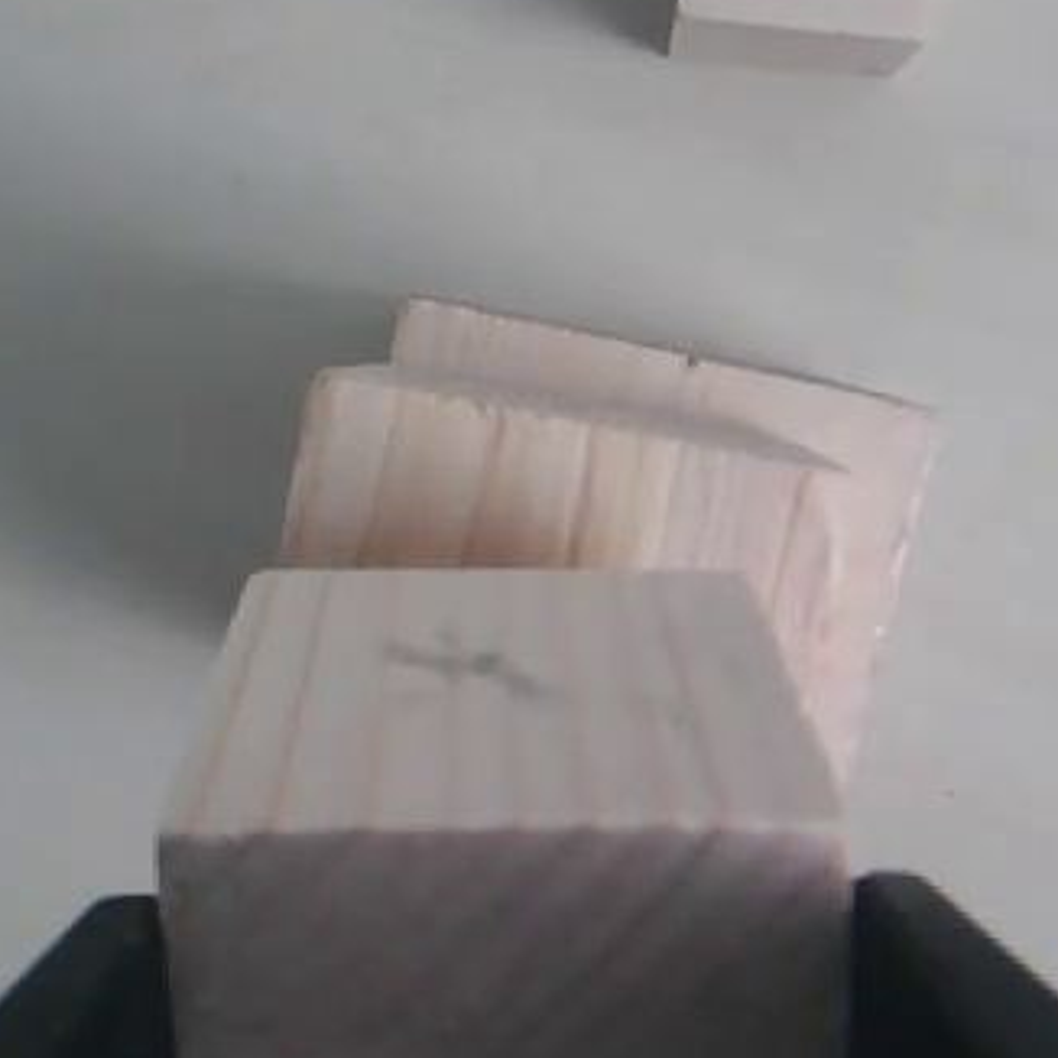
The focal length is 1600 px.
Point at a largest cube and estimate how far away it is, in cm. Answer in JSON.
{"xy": [504, 887], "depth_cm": 11.2}
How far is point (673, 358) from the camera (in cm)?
23.1
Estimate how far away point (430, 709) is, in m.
0.125
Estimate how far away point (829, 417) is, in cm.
23.0
